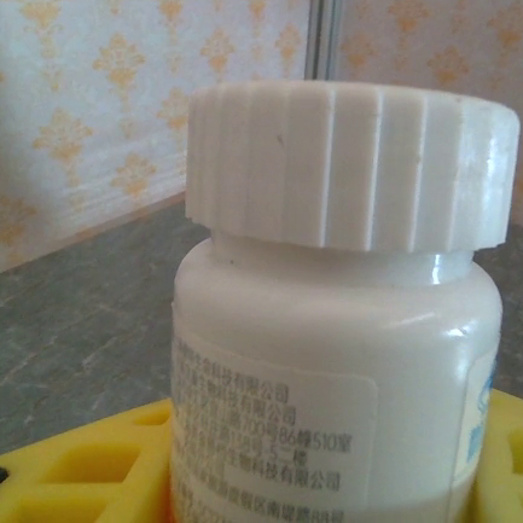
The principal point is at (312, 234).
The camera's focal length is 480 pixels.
**Question:** Hey, could you tell me where the white bottle sits relative to the gripper camera? Give me x, y, z in centimeters, with the axes defined as x right, y down, z forward.
**Answer:** (0.3, 0.8, 4.6)

